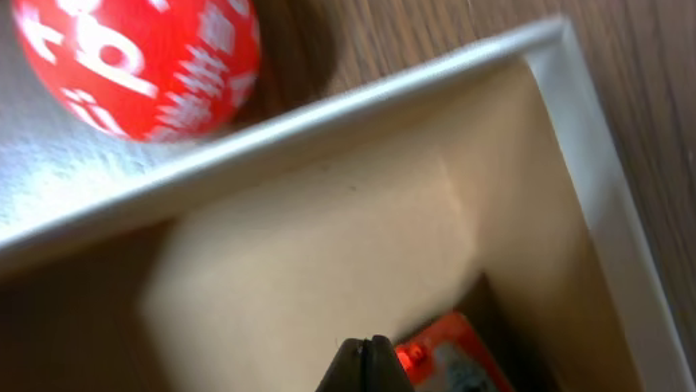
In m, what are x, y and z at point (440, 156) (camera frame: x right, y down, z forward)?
(0.036, -0.015, 0.171)

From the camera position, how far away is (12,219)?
0.168m

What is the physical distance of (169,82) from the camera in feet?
0.374

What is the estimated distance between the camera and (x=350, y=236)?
173 mm

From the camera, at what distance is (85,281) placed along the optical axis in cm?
16.9

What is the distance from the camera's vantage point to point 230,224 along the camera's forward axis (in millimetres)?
171

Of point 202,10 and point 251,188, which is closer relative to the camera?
point 202,10

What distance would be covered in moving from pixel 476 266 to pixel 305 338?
0.075 m

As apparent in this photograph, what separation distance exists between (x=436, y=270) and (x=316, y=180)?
2.35 inches

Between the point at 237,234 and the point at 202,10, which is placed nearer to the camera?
the point at 202,10

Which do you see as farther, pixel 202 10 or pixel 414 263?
pixel 414 263

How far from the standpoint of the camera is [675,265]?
0.177 m

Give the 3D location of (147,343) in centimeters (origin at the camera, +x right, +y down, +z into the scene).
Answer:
(-7.9, 5.8, 17.1)

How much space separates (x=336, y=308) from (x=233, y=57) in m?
0.101

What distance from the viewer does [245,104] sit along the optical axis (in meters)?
0.169

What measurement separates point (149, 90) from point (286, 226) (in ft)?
0.245

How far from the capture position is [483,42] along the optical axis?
17.1cm

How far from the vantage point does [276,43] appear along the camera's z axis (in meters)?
0.169

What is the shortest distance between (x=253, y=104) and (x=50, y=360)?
0.418 ft

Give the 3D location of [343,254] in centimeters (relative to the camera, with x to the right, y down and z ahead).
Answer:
(-0.2, 2.3, 17.3)

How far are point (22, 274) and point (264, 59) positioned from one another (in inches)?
4.83
